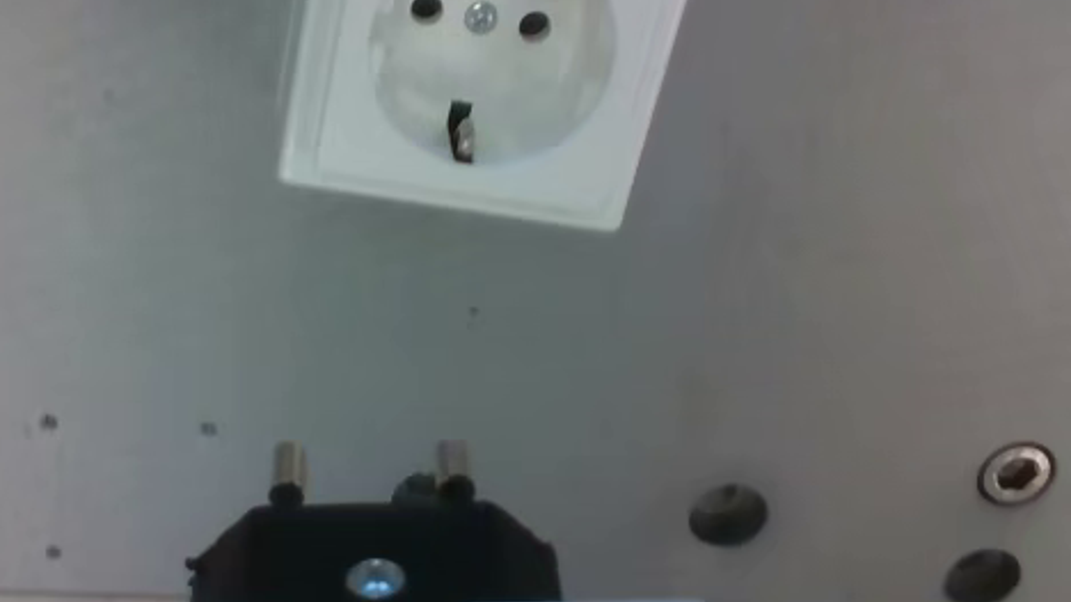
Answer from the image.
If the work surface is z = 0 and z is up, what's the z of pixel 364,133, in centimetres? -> about 5.2 cm
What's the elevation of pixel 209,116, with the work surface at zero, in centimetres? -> about 0.0 cm
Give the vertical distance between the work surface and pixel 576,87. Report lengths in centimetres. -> about 4.4 cm
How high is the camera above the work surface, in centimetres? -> about 26.6 cm
